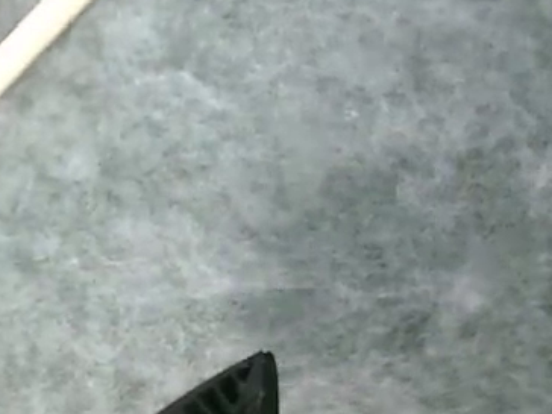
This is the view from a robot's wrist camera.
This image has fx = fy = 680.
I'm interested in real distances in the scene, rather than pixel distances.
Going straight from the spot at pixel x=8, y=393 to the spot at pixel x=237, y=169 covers six centimetres.
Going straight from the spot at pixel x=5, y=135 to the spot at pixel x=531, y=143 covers ten centimetres.
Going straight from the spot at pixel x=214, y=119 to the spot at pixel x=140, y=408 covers six centimetres.
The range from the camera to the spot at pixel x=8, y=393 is fourteen centimetres.
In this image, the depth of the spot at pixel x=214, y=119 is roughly thirteen centimetres.
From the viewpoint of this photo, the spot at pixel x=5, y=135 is fourteen centimetres away.
